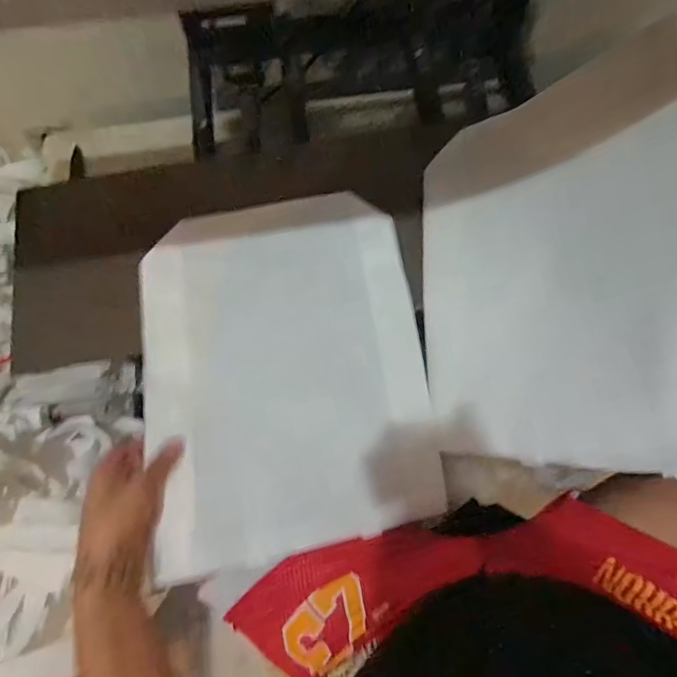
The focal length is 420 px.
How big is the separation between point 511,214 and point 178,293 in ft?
1.353

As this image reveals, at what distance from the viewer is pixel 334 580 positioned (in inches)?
17.04

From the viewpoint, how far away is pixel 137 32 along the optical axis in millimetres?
951

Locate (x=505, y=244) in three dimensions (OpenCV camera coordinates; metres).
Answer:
(0.197, -0.111, 0.489)

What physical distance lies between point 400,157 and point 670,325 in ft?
1.760

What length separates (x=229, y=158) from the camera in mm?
723

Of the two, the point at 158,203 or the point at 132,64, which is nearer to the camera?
the point at 158,203

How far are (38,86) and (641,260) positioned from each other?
121.0cm

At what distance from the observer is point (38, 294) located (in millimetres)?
565

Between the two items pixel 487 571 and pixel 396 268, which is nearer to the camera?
pixel 487 571

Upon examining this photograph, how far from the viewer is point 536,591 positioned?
0.384m

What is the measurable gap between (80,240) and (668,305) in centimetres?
71.6

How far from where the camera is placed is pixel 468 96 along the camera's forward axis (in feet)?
2.548

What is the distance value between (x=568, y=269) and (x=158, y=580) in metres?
0.525

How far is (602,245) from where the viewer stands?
0.409 meters

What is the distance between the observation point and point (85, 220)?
0.607 m

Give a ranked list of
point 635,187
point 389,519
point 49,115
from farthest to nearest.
point 49,115, point 389,519, point 635,187

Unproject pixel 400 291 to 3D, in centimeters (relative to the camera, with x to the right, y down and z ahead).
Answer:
(7.9, -5.9, 52.9)

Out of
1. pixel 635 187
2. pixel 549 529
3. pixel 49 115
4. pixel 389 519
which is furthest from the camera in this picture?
pixel 49 115

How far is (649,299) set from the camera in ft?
1.237

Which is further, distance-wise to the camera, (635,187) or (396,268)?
(396,268)

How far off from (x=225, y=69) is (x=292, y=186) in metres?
0.210

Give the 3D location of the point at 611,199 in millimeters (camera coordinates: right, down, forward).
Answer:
(260, -133, 397)
